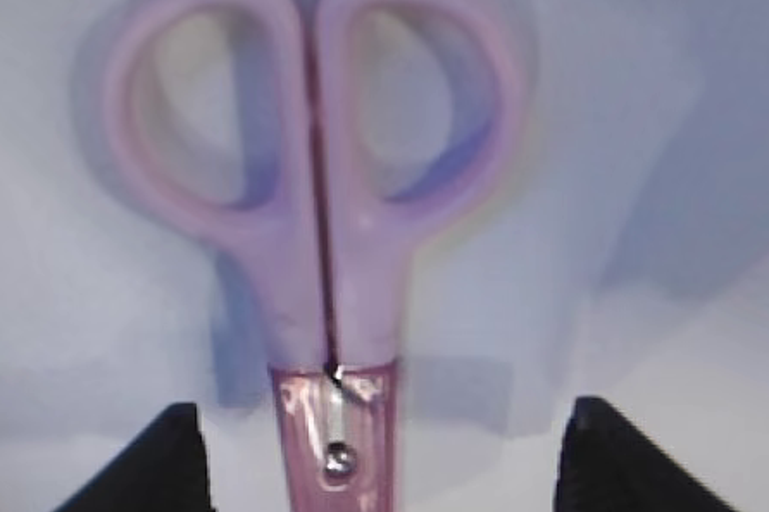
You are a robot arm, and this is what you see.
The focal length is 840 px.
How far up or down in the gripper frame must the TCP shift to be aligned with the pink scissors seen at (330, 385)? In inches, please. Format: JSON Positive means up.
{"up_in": 0.1}
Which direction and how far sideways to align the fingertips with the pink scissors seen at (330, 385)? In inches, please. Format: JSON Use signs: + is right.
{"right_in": -0.3}
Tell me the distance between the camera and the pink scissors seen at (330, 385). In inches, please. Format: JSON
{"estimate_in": 4.9}
